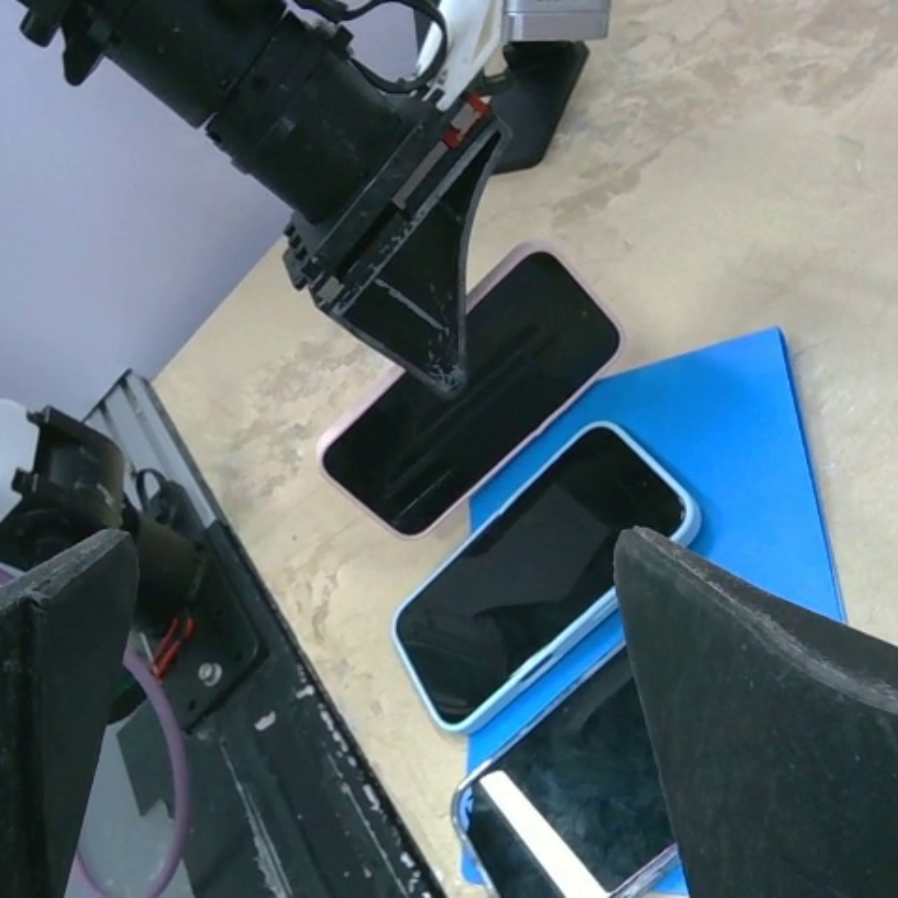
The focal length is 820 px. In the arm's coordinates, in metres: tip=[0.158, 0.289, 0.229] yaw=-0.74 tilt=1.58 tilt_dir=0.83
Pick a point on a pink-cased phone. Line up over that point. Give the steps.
Pink-cased phone: at (530, 247)
Where the gripper would land: (744, 821)
Error right in the image ≈ -0.002 m
Error up in the image ≈ 0.222 m
Image right, in the arm's axes = (cos(yaw), sin(yaw)) = (cos(-0.74), sin(-0.74)) = (0.738, -0.674)
Image up, in the arm's axes = (-sin(yaw), cos(yaw)) = (0.674, 0.738)
Move = error right × image right + error up × image up = -0.002 × (0.738, -0.674) + 0.222 × (0.674, 0.738) = (0.148, 0.165) m
Target = tip + move = (0.158, 0.289) + (0.148, 0.165) = (0.306, 0.454) m
Length of the move = √(0.148² + 0.165²) = 0.222 m
Lined up already (within 0.02 m)? 0.222 ≥ 0.02, so no
